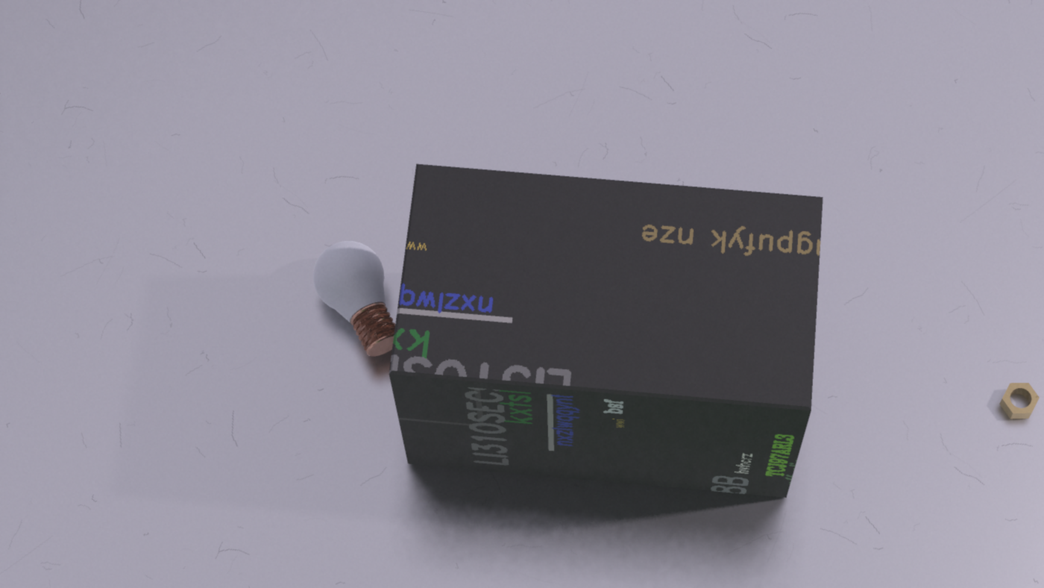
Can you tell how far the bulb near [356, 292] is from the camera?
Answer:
68.6 cm
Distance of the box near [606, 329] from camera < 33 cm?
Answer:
no
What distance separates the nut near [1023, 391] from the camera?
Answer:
68.6 cm
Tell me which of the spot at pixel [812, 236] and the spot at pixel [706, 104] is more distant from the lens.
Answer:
the spot at pixel [706, 104]
